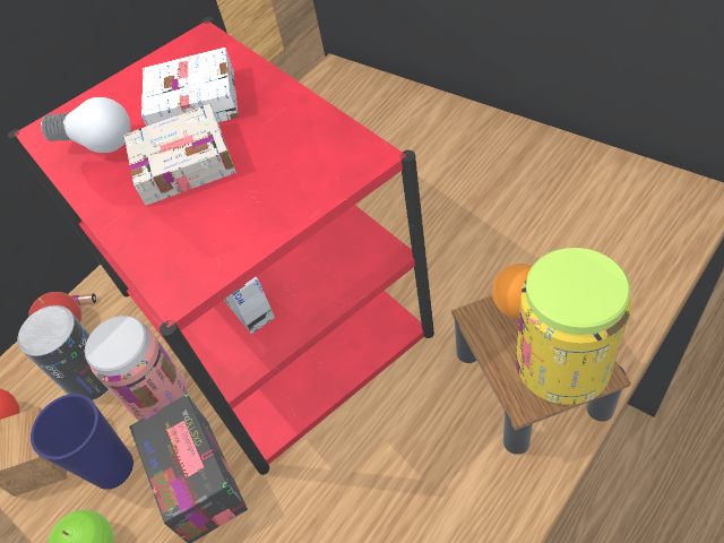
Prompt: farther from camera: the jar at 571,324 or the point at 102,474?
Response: point at 102,474

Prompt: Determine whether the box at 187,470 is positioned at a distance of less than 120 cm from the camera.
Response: Yep.

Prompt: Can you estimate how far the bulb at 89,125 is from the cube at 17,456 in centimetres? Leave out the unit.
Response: 37.2

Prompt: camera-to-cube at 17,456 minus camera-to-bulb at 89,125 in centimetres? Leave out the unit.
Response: 10.9

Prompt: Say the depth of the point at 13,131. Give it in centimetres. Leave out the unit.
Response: 68.8

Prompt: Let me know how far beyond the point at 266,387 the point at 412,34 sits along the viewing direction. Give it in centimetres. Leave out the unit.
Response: 24.3

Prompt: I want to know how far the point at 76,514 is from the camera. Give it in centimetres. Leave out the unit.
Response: 67.6

